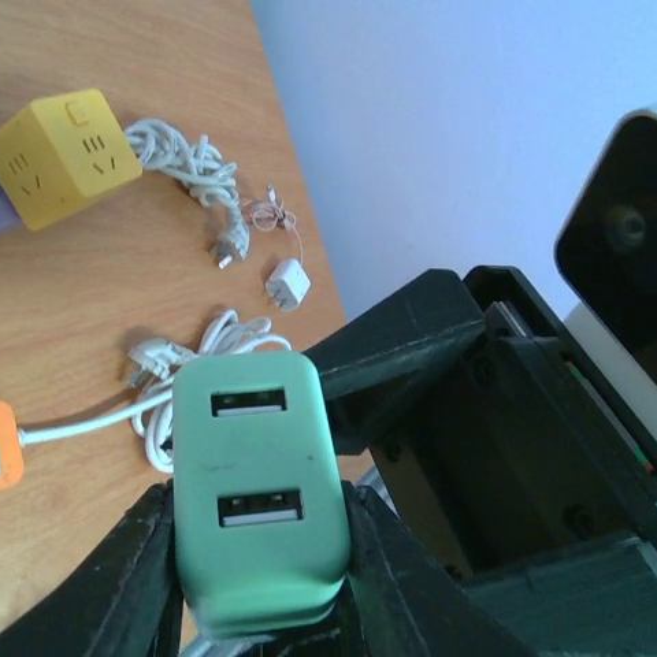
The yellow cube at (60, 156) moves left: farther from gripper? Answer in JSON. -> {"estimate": true}
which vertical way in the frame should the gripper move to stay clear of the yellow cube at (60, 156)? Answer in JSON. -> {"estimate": "down"}
